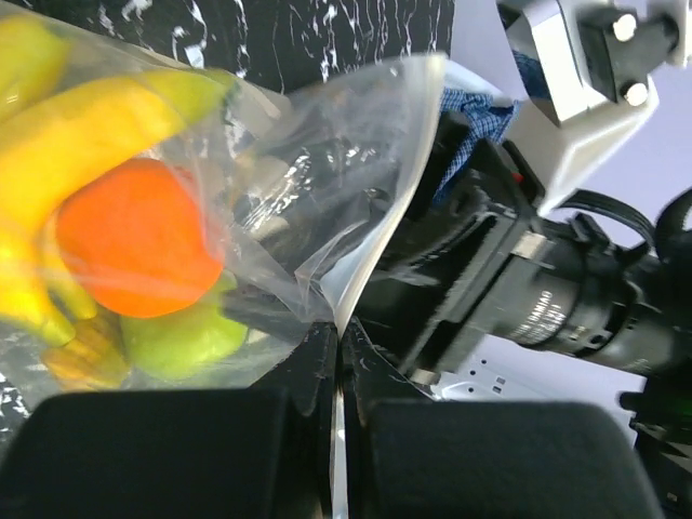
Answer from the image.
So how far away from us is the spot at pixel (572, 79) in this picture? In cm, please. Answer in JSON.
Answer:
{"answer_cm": 13.6}
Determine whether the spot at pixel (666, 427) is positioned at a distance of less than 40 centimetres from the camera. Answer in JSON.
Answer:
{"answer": true}
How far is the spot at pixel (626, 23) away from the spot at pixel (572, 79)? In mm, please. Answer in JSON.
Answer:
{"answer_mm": 20}
